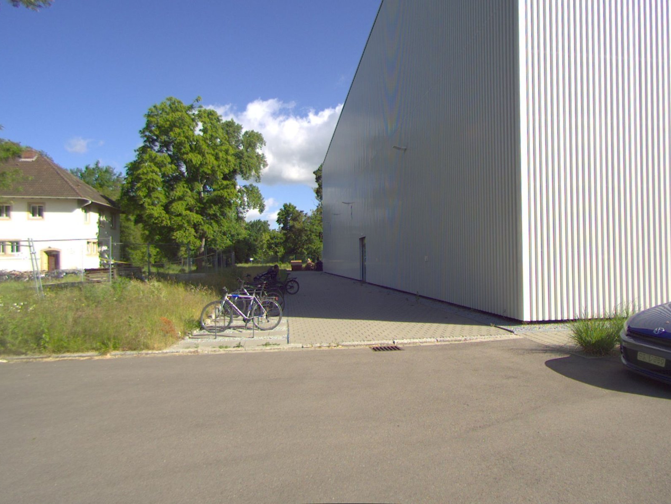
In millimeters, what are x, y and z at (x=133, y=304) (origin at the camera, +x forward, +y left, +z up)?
(9116, 4359, -1086)

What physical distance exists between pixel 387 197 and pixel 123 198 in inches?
1432

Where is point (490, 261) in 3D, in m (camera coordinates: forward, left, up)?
(10.07, -3.86, -0.22)

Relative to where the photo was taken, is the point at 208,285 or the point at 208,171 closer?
the point at 208,285

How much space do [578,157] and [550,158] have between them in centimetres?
73

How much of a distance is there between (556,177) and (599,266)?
7.13 ft

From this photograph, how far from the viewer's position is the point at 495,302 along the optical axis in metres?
9.87

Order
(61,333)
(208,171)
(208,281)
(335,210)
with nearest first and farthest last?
(61,333)
(208,281)
(335,210)
(208,171)

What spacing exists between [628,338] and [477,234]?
6114mm

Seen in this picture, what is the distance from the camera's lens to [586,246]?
9.05m

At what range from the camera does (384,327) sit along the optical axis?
8808 millimetres

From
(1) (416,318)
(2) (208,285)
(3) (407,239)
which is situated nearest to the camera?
(1) (416,318)

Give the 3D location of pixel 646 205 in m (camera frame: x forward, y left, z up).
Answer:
(9.24, -7.20, 1.03)

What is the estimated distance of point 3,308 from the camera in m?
7.76

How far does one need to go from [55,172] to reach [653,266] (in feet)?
159

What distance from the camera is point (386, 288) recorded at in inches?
759

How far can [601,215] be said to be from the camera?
9091 mm

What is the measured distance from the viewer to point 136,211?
49.3 metres

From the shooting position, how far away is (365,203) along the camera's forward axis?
2588 centimetres

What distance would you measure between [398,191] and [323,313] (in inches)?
337

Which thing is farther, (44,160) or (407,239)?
(44,160)

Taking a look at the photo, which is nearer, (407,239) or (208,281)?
(208,281)

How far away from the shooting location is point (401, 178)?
17.9 meters
